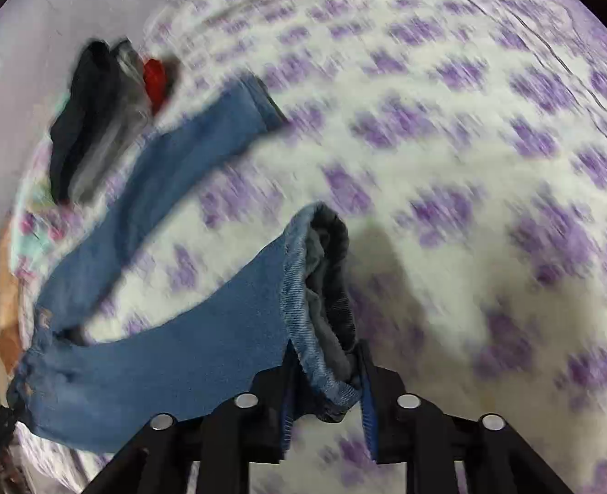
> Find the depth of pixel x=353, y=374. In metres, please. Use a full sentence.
Measured from the camera, pixel x=353, y=374 is 0.102 m away.
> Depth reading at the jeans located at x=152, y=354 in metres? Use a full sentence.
In camera coordinates, the jeans located at x=152, y=354 has a depth of 0.236 m.
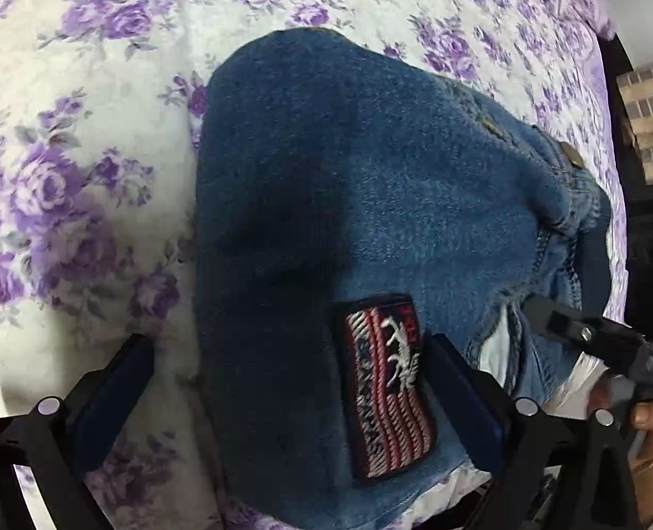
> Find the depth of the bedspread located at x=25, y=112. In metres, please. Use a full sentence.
Measured from the camera, the bedspread located at x=25, y=112 is 0.067 m away.
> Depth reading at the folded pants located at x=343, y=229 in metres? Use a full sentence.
In camera coordinates, the folded pants located at x=343, y=229 has a depth of 0.094 m.
